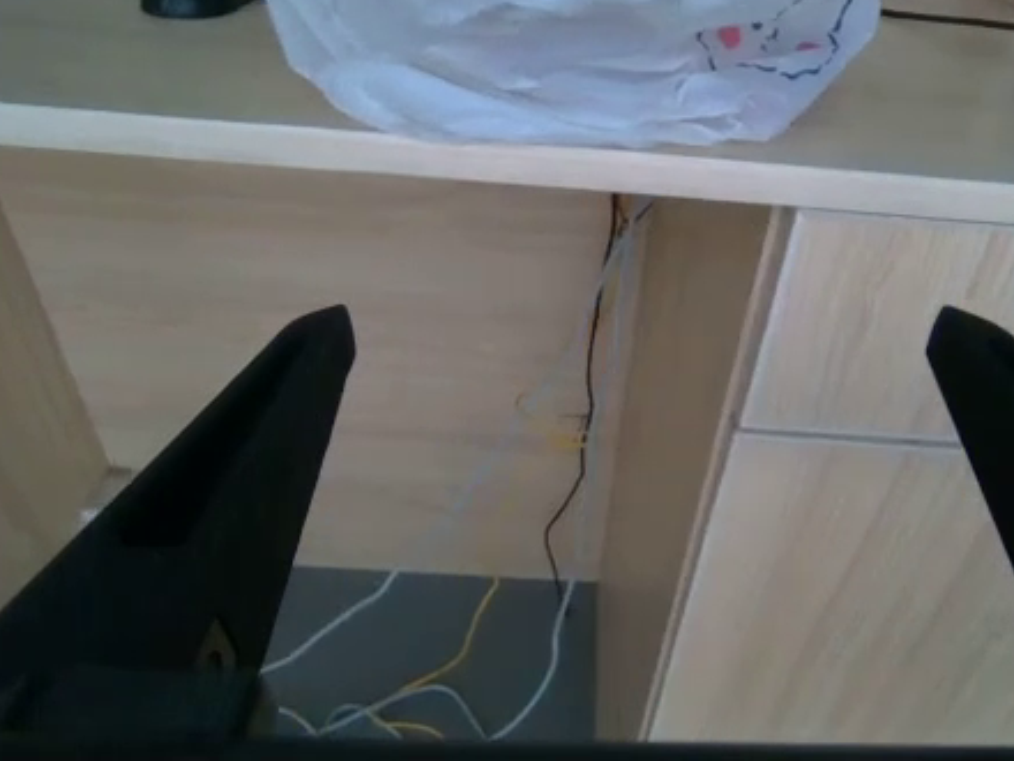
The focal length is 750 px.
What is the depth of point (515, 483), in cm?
104.8
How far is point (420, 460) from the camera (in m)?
1.027
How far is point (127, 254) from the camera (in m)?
0.838
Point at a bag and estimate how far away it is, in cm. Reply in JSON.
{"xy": [634, 38], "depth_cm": 26.8}
